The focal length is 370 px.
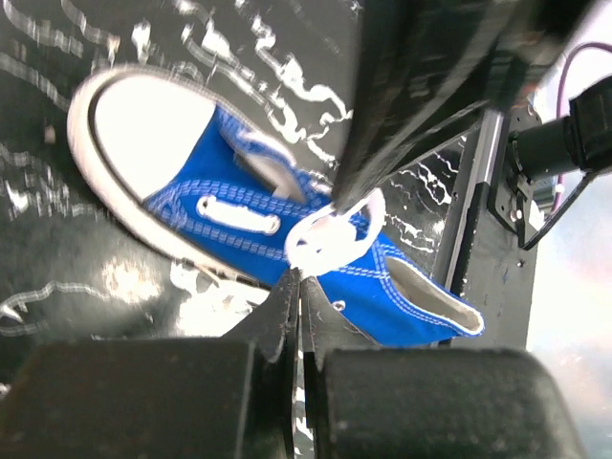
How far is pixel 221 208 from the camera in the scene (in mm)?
181

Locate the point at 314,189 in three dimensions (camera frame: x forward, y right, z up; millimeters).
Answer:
(201, 4, 23)

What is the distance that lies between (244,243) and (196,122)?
66 millimetres

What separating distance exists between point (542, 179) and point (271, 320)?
461 mm

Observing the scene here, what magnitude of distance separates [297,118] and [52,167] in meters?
0.163

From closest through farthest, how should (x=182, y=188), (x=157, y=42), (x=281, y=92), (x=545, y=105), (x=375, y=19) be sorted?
1. (x=375, y=19)
2. (x=182, y=188)
3. (x=157, y=42)
4. (x=281, y=92)
5. (x=545, y=105)

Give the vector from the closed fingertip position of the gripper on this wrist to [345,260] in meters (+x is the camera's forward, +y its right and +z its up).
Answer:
(0.046, 0.022, 0.005)

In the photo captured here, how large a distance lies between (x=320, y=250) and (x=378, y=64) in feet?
0.303

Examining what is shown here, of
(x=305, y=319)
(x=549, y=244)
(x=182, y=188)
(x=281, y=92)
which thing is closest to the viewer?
(x=305, y=319)

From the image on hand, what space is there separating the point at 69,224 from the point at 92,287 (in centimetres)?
3.4

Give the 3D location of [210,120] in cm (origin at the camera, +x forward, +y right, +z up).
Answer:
(19.5, -5.1, 5.9)

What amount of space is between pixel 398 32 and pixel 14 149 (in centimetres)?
18.2

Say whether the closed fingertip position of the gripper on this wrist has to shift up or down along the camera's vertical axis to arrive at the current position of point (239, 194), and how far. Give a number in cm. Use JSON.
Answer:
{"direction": "up", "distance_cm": 3.8}

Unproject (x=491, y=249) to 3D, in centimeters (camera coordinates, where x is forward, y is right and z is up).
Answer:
(39.7, 19.7, -1.7)

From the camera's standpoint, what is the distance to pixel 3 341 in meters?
0.164

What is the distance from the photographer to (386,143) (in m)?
0.141

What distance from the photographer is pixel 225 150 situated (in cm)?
19.5

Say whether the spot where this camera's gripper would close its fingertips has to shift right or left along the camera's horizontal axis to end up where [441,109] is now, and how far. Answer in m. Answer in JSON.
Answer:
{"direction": "right", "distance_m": 0.057}

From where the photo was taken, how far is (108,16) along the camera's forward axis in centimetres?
21.4

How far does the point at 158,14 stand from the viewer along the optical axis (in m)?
0.231

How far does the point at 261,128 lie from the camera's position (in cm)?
26.0

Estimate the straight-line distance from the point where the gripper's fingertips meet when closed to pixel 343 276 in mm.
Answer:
62

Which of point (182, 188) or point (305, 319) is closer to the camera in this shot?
point (305, 319)

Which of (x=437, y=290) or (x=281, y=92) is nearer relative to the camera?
(x=437, y=290)

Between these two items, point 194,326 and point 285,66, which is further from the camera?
point 285,66

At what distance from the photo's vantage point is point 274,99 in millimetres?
271

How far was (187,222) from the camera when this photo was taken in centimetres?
18.3
